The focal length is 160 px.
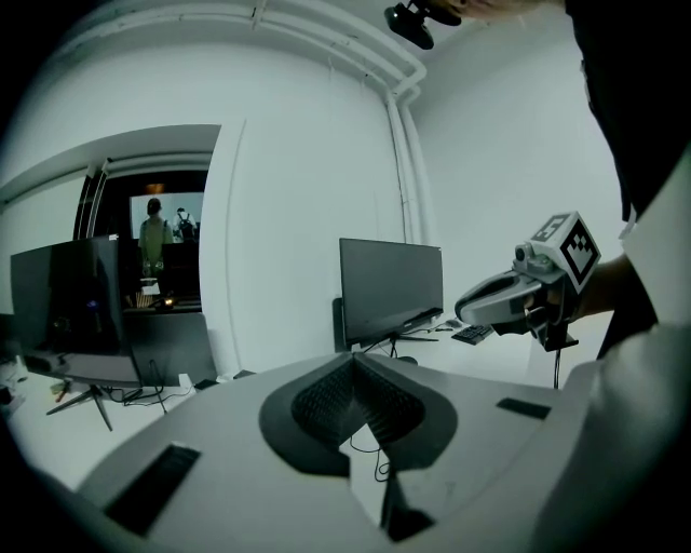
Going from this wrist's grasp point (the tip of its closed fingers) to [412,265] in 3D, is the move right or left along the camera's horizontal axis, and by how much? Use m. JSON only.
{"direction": "right", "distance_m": 0.281}

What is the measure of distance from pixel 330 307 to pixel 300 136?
88.5 centimetres

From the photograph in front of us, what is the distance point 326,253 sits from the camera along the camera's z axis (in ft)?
2.440

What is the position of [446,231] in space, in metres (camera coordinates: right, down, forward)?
(0.730, -0.321, 1.089)

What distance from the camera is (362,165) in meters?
0.889

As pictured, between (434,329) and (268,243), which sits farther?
(434,329)

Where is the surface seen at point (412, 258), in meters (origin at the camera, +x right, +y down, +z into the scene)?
(0.290, -0.072, 0.703)

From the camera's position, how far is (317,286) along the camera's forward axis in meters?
0.715

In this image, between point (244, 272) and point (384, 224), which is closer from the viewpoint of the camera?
point (244, 272)

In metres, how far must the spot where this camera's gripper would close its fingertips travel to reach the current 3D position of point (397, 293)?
0.576

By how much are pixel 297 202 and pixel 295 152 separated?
274mm

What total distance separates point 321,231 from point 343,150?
545mm

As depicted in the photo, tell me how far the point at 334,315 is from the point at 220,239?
0.510 m

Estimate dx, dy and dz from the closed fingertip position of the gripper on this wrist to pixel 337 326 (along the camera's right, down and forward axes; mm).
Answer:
(-52, 152, 511)

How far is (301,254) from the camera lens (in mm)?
679

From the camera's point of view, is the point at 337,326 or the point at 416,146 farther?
the point at 416,146

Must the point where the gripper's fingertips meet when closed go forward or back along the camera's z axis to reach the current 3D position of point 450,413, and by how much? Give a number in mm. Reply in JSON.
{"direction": "back", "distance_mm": 71}

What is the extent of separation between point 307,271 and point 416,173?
3.727 ft

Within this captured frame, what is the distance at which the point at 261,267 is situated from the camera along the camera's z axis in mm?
589

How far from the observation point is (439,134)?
1.006 meters

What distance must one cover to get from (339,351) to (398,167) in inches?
48.83

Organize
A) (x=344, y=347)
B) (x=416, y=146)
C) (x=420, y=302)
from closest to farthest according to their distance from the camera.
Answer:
(x=344, y=347) < (x=420, y=302) < (x=416, y=146)

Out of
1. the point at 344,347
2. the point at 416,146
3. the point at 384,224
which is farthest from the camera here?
the point at 416,146

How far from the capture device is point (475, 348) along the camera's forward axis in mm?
573

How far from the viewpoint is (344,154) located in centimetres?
82.1

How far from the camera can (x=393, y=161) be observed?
3.463ft

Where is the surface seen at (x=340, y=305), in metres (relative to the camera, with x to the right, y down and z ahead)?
(-0.031, 0.118, 0.623)
